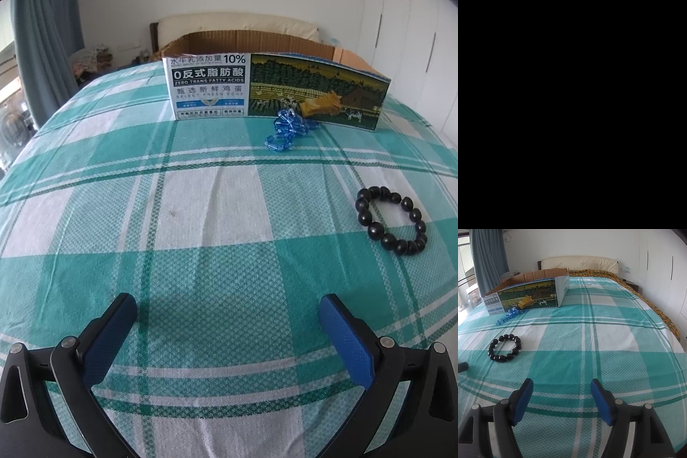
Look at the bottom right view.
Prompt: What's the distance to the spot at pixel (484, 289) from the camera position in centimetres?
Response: 119.1

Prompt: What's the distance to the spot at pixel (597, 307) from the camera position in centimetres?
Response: 27.6

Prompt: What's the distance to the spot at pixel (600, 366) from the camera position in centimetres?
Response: 14.4

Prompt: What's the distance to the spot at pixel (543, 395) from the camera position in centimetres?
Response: 11.7

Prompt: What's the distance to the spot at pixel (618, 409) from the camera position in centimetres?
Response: 6.3

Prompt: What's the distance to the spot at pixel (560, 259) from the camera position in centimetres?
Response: 173.9

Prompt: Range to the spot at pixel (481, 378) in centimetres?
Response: 12.7

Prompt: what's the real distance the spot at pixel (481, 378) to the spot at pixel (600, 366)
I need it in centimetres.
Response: 19.4

